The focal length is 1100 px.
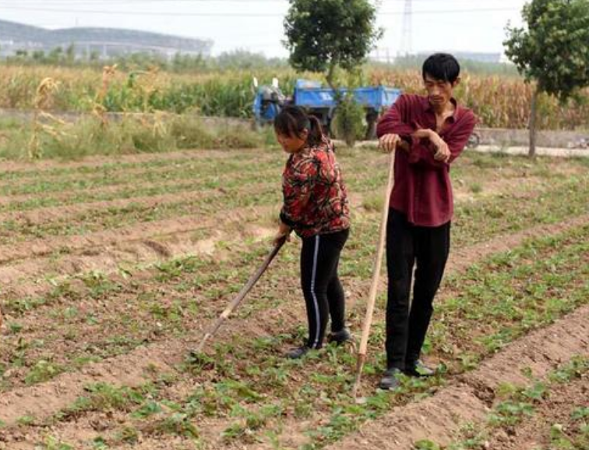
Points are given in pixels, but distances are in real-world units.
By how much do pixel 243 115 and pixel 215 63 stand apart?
98.2 feet

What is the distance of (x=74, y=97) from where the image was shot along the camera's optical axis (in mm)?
28406

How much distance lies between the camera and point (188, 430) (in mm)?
5055

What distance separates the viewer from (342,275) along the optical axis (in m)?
9.05

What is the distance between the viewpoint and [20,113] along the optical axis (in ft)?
92.3

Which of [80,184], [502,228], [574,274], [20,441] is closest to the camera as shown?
[20,441]

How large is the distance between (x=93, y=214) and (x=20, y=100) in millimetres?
20030

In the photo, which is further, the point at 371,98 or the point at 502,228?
the point at 371,98

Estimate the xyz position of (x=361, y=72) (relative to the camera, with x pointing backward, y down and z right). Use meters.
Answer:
(-26.70, -3.70, 1.63)

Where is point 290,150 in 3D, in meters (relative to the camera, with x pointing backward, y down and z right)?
(-6.42, -0.43, -0.02)

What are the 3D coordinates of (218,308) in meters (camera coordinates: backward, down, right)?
(-7.86, 0.59, -0.54)

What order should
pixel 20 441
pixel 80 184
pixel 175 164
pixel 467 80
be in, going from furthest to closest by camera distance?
1. pixel 467 80
2. pixel 175 164
3. pixel 80 184
4. pixel 20 441

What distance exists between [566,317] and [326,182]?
226cm

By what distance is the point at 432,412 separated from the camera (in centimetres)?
528

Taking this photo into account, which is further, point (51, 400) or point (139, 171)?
point (139, 171)

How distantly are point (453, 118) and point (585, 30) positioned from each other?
48.5 feet

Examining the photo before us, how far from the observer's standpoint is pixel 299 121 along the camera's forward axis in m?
6.32

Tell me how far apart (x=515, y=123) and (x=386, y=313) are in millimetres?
25355

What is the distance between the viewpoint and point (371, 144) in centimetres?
2297

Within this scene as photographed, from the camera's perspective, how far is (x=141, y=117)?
65.9 ft

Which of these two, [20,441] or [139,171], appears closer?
[20,441]

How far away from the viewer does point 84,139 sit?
1836cm

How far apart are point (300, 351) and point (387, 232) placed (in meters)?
1.00
